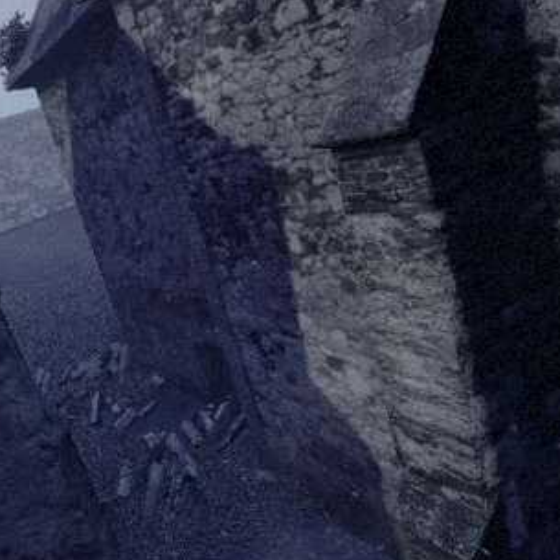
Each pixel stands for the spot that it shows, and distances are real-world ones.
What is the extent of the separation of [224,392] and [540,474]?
770 centimetres

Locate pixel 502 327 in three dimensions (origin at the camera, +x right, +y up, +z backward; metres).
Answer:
(1.23, -0.26, -3.67)

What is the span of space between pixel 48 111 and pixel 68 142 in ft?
3.11

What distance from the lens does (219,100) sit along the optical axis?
5.89 metres

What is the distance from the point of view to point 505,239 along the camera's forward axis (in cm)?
362

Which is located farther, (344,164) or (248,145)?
(248,145)

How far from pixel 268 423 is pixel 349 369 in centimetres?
227

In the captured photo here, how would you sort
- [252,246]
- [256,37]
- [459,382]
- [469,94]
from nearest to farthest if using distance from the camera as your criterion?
[469,94] < [459,382] < [256,37] < [252,246]

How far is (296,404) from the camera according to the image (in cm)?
715

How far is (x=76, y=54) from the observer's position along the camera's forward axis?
957 cm

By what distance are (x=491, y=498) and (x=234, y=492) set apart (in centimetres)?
502

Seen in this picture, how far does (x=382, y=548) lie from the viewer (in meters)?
6.92

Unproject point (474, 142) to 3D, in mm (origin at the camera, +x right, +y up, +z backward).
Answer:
(1008, 748, -3371)

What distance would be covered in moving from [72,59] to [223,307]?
5569mm

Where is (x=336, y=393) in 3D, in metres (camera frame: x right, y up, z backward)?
(0.54, -1.18, -6.39)

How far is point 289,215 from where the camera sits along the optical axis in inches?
228

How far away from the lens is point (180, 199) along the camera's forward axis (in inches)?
290

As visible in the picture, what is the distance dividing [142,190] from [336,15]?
19.5 feet

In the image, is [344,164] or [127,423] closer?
[344,164]

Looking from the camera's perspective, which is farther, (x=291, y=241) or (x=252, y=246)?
(x=252, y=246)

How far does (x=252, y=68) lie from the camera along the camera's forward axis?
5321 mm

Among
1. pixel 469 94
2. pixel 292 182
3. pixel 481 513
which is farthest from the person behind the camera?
pixel 292 182

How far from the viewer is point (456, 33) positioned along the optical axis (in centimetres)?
317
